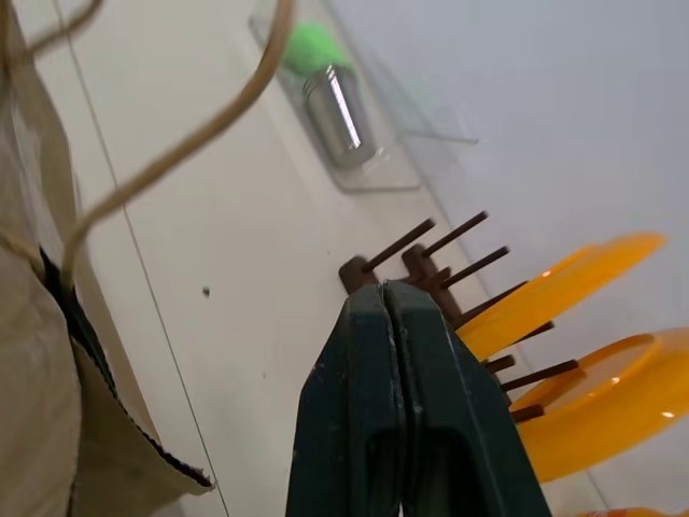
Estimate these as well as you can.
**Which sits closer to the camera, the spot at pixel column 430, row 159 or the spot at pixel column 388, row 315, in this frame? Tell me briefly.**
Pretty sure it's the spot at pixel column 388, row 315.

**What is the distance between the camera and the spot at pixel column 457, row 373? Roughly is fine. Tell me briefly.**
The spot at pixel column 457, row 373 sits about 65 mm away.

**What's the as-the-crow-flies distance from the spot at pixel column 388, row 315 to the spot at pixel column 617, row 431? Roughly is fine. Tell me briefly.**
I'd say 219 mm.

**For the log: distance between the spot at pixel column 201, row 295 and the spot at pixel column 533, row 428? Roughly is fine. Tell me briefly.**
It's about 224 mm.

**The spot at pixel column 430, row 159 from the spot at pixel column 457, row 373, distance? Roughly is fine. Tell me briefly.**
Around 523 mm, point to point.

